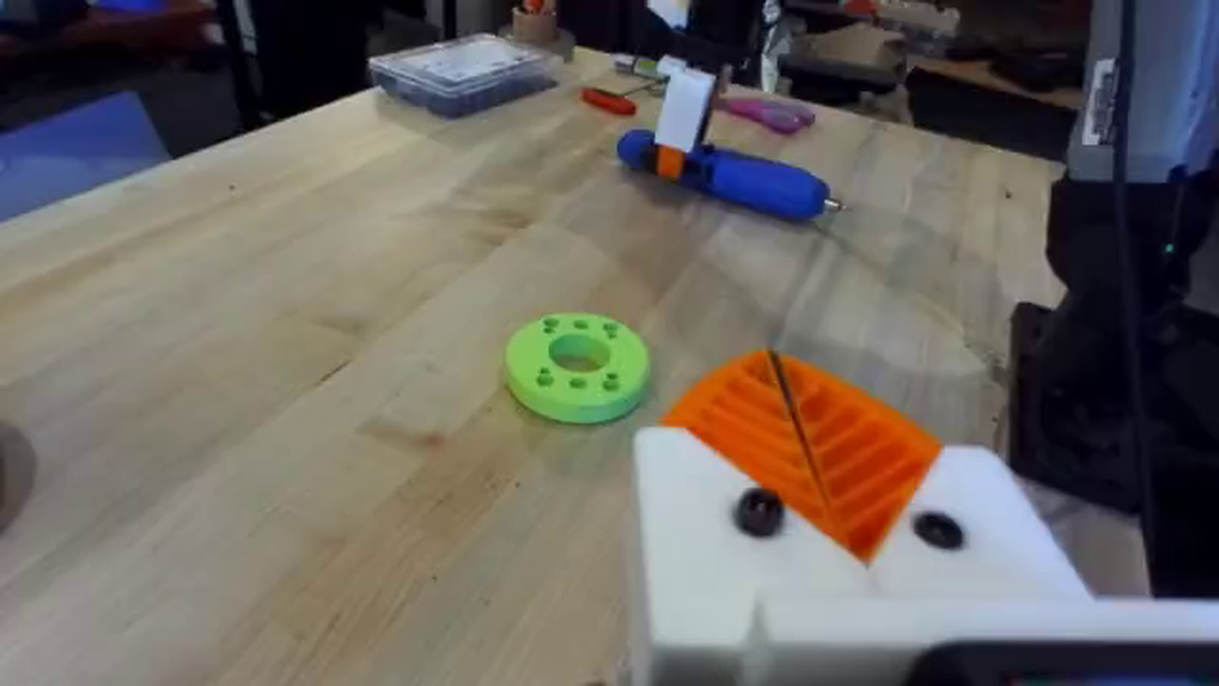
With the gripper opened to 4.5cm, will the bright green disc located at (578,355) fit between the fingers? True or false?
False.
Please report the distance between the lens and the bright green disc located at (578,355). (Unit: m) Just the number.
0.441
